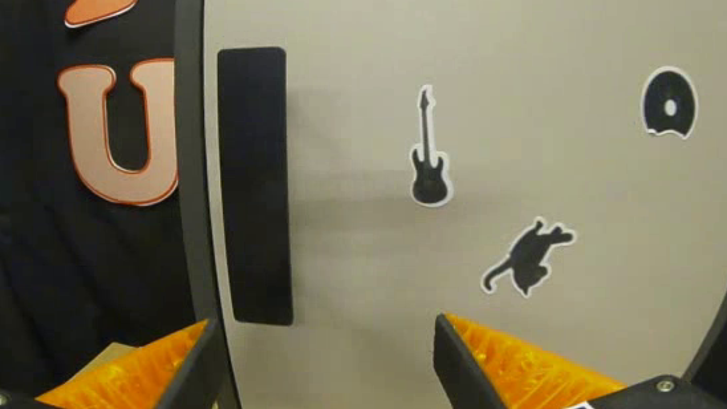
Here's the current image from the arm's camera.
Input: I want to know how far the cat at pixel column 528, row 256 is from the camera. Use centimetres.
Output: 19.7 centimetres
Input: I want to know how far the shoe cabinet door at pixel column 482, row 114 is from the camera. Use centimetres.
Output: 19.1 centimetres
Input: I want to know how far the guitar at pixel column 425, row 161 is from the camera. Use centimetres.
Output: 19.7 centimetres
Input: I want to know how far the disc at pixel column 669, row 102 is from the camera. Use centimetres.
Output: 17.5 centimetres
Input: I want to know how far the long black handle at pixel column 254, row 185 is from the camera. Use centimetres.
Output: 17.2 centimetres
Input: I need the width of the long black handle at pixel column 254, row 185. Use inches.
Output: 1.1 inches
